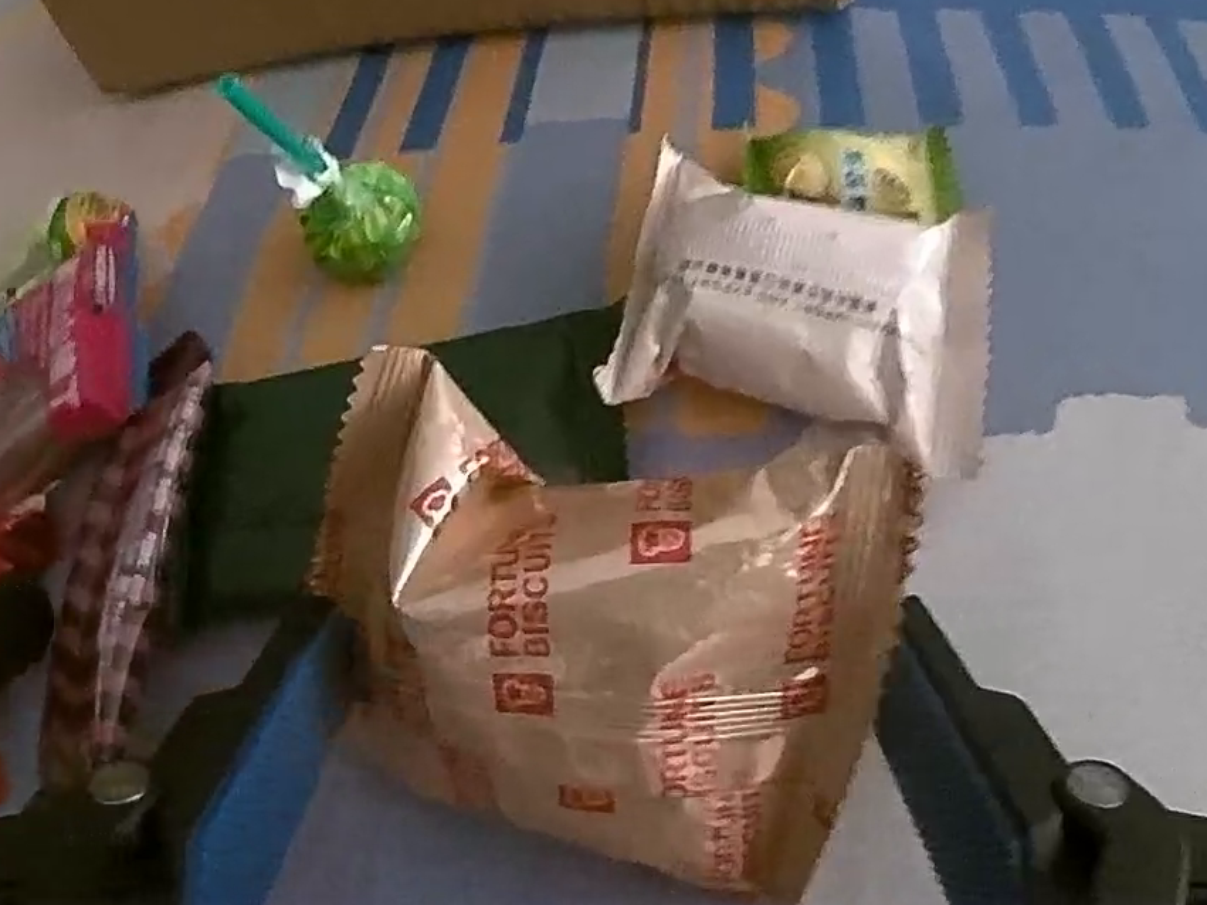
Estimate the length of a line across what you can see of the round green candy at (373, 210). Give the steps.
Actual size ≈ 2.5 cm
Edge pixels: (321, 267), (405, 177)
Apparent size = √((405 - 321)² + (267 - 177)²) = 123 px
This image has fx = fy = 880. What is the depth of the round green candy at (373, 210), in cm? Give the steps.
Distance from the camera = focal length · actual size / apparent size = 880 · 2.5 / 123 = 17.9 cm
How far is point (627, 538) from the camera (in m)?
0.098
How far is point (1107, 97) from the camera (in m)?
0.174
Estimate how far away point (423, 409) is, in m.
0.107
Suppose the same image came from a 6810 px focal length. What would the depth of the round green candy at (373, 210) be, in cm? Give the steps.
Distance from the camera = focal length · actual size / apparent size = 6810 · 2.5 / 123 = 138.4 cm
